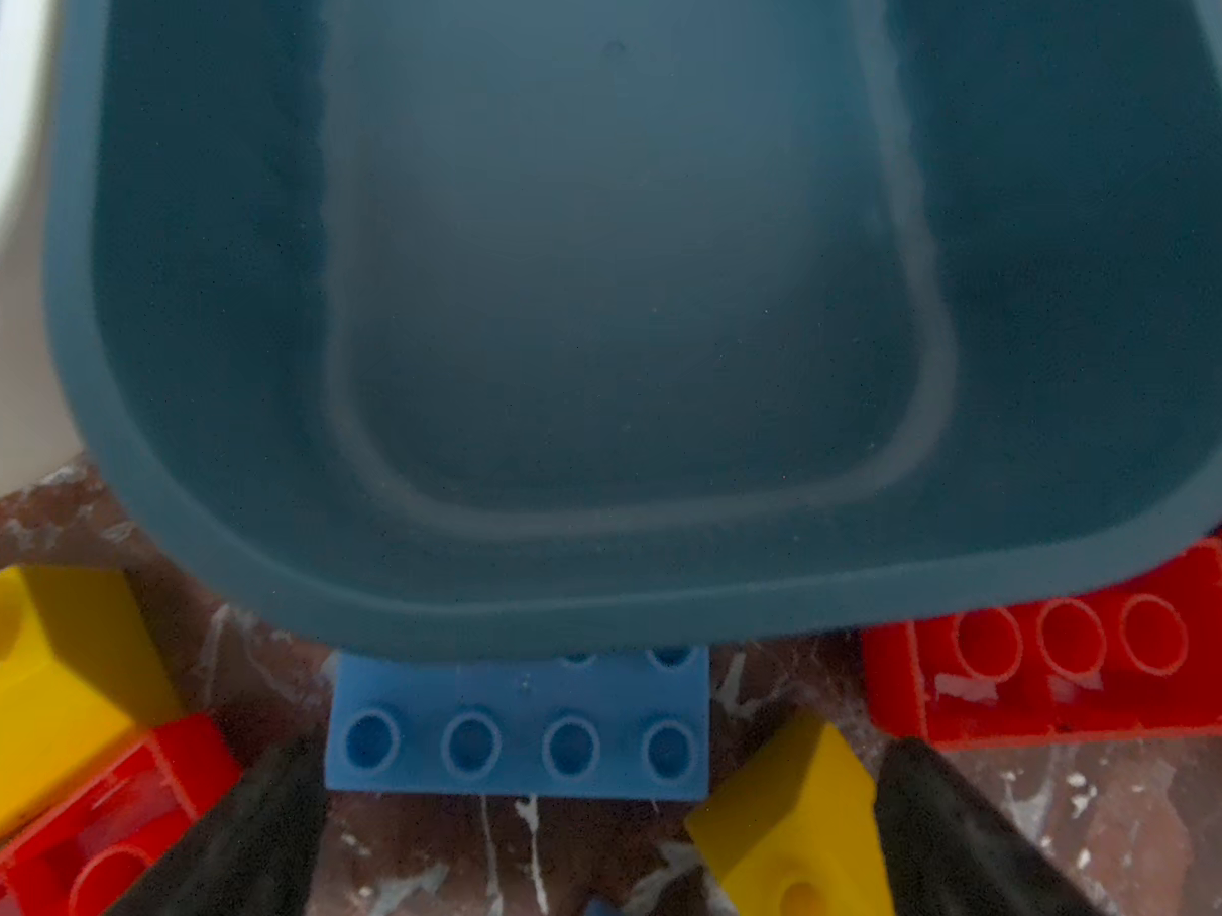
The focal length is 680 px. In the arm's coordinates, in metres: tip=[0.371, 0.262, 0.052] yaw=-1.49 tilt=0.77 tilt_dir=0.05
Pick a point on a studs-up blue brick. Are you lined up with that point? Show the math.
Studs-up blue brick: pixel (599, 721)
Going straight down, the gripper lands at: (593, 740)
Error right in the picture ≈ 0.001 m
Error up in the picture ≈ 0.003 m
Picture right, in the arm's axes = (cos(yaw), sin(yaw)) = (cos(-1.49), sin(-1.49)) = (0.081, -0.997)
Picture up, in the arm's axes = (-sin(yaw), cos(yaw)) = (0.997, 0.081)
Move = error right × picture right + error up × picture up = 0.001 × (0.081, -0.997) + 0.003 × (0.997, 0.081) = (0.003, -0.001) m
Goal = tip + move = (0.371, 0.262) + (0.003, -0.001) = (0.374, 0.261) m
Length of the move = √(0.003² + (-0.001)²) = 0.003 m
Lined up (within 0.02 m)? 0.003 < 0.02, so yes
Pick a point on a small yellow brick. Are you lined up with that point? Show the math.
Small yellow brick: pixel (781, 831)
Going straight down, the gripper lands at: (593, 740)
Error right in the picture ≈ 0.029 m
Error up in the picture ≈ -0.011 m
Picture right, in the arm's axes = (cos(yaw), sin(yaw)) = (cos(-1.49), sin(-1.49)) = (0.081, -0.997)
Picture up, in the arm's axes = (-sin(yaw), cos(yaw)) = (0.997, 0.081)
Move = error right × picture right + error up × picture up = 0.029 × (0.081, -0.997) + (-0.011) × (0.997, 0.081) = (-0.009, -0.030) m
Goal = tip + move = (0.371, 0.262) + (-0.009, -0.030) = (0.362, 0.232) m
Length of the move = √((-0.009)² + (-0.030)²) = 0.031 m
Lined up (within 0.02 m)? 0.031 ≥ 0.02, so no
